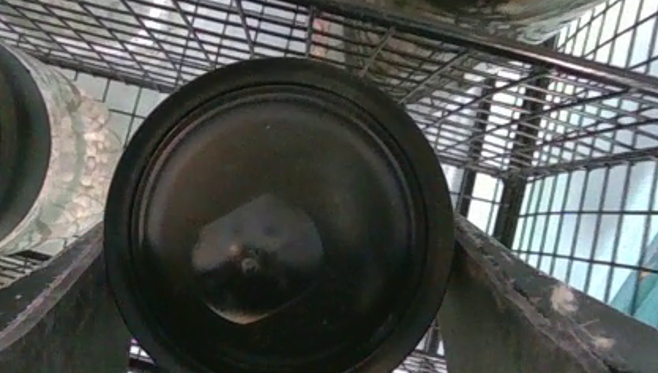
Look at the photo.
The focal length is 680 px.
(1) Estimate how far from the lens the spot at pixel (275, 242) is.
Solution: The spot at pixel (275, 242) sits about 0.113 m away.
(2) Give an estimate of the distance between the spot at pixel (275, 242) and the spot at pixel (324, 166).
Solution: Somewhere around 0.015 m.
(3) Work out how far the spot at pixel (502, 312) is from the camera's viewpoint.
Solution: Looks like 0.103 m.
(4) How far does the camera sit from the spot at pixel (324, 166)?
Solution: Approximately 0.115 m.
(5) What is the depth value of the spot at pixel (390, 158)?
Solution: The camera is 0.116 m from the spot at pixel (390, 158).
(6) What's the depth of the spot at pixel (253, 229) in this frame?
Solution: I'd say 0.112 m.
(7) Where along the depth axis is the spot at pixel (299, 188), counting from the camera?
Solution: Around 0.114 m.
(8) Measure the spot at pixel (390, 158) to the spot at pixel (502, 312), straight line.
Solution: Close to 0.031 m.
